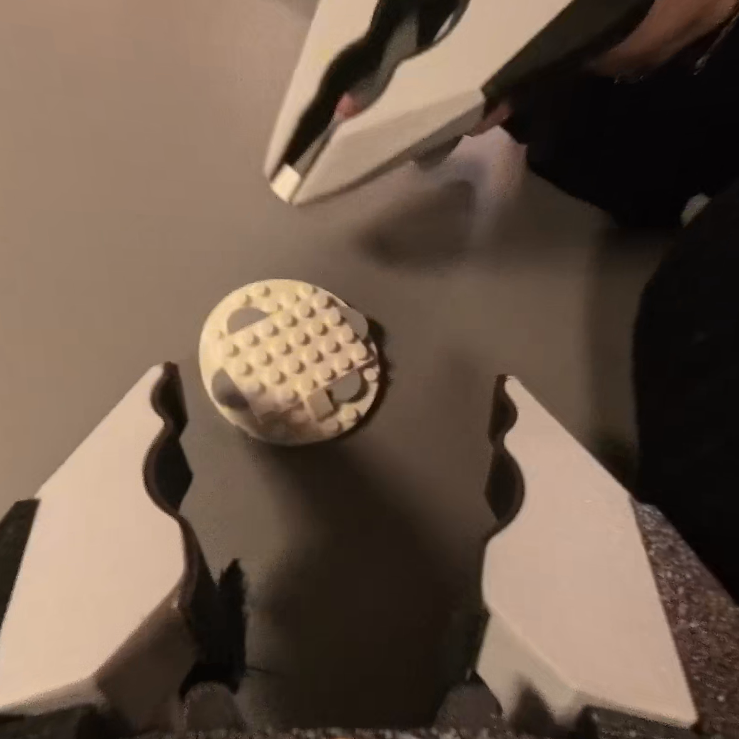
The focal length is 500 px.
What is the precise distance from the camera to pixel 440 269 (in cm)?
22.3

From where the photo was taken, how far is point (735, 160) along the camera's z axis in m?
0.237

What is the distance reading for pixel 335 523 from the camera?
159 millimetres

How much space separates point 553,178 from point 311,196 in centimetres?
15.4

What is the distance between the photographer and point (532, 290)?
0.768 feet

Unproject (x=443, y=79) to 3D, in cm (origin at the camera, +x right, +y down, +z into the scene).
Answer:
(2.0, -8.2, 15.7)

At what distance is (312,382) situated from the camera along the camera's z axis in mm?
171

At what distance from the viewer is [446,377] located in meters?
0.199

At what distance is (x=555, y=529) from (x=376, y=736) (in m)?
0.046

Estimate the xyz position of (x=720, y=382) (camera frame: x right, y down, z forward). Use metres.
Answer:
(0.113, 0.006, 0.172)

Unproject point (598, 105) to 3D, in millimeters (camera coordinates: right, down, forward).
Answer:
(99, -114, 244)

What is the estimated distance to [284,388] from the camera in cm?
17.0

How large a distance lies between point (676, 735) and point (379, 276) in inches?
7.01

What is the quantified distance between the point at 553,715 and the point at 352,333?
140 mm

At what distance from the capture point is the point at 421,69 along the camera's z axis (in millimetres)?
158

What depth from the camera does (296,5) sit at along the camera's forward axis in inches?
10.90

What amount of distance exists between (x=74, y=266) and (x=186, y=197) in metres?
0.052
